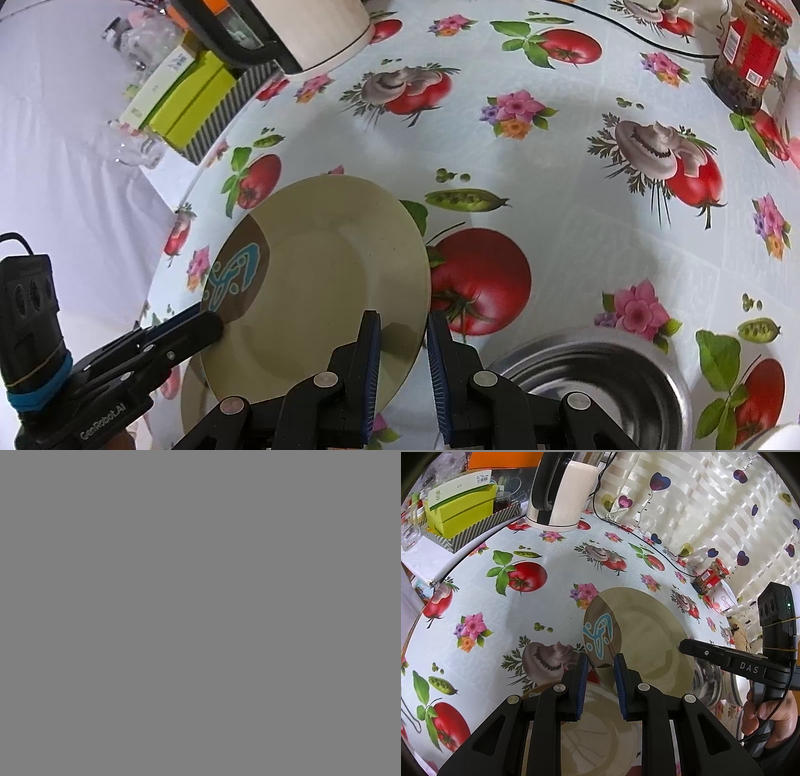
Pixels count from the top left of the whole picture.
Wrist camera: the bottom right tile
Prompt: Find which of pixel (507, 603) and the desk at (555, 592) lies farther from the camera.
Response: desk at (555, 592)

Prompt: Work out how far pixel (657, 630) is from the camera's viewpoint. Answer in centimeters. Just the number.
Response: 18.6

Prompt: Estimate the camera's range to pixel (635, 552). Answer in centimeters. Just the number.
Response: 38.6

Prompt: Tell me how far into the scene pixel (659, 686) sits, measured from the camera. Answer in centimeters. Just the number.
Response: 14.0

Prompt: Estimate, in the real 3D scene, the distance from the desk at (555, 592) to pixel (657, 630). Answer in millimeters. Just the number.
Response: 155

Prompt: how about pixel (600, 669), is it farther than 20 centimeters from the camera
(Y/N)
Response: N

